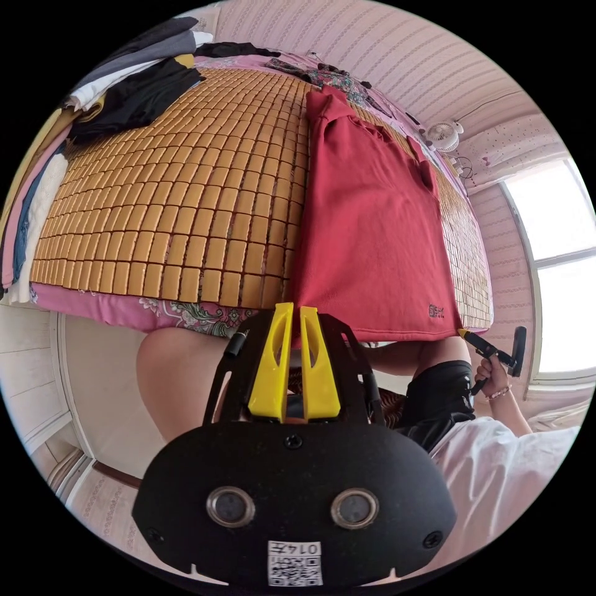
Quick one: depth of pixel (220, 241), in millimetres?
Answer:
Approximately 186 millimetres.
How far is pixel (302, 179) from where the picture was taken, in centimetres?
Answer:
Its depth is about 23.8 centimetres.
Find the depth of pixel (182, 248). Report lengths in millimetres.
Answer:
The camera is 171 millimetres from pixel (182, 248).
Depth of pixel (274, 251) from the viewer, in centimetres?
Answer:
About 20.8 centimetres from the camera.
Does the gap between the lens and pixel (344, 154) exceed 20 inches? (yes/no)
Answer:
no
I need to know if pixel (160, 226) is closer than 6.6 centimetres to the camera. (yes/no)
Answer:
no
